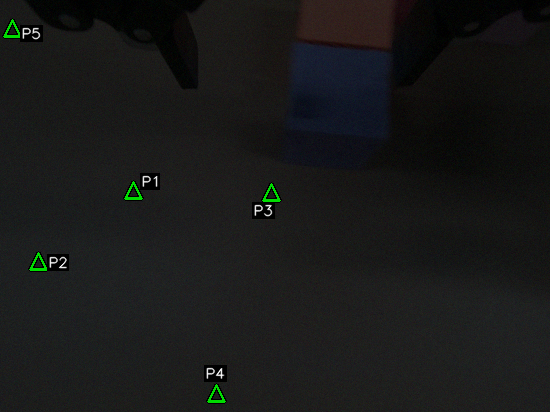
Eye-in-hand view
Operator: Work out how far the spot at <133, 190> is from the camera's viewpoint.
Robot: 25.0 centimetres
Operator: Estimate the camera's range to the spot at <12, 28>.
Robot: 27.6 centimetres
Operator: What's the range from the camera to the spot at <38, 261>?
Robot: 23.9 centimetres
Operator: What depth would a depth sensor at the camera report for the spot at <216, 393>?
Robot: 22.4 centimetres
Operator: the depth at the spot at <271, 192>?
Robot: 25.1 centimetres
